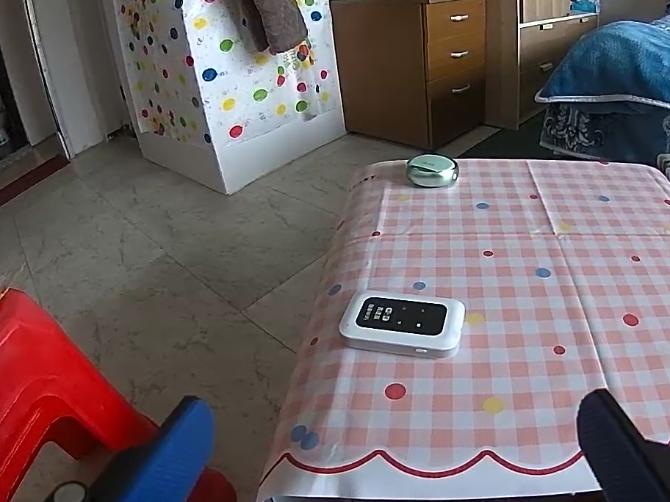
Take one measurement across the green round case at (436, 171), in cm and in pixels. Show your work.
Actual size ≈ 6.8 cm
Endpoints: (405, 171), (458, 171)
Size in pixels = 458 - 405 = 53 px
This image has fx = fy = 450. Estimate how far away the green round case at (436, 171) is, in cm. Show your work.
Depth = focal length · actual size / size in pixels = 450 · 6.8 / 53 = 57.7 cm
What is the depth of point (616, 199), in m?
0.526
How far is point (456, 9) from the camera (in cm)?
140.5
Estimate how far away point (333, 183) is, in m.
1.532
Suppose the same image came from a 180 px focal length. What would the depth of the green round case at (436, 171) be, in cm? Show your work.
Depth = focal length · actual size / size in pixels = 180 · 6.8 / 53 = 23.1 cm
